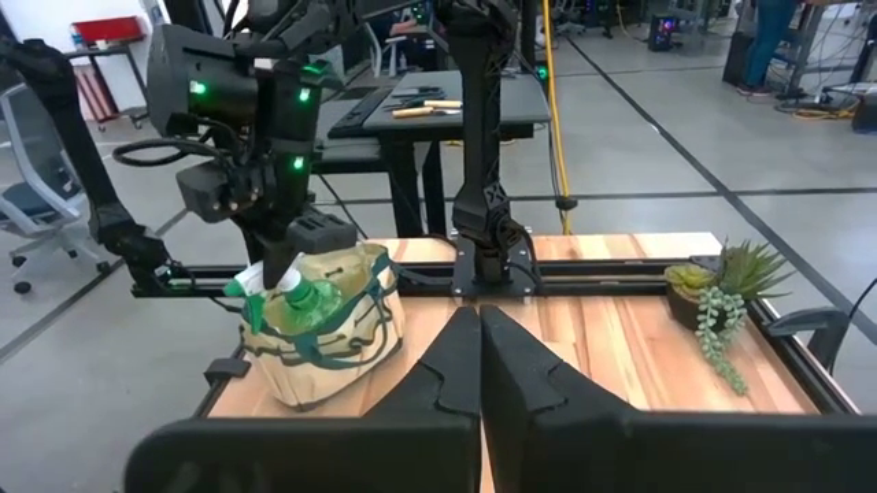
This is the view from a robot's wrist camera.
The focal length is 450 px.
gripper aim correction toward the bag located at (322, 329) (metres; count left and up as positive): (0.13, -0.20)
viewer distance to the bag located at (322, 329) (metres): 0.48
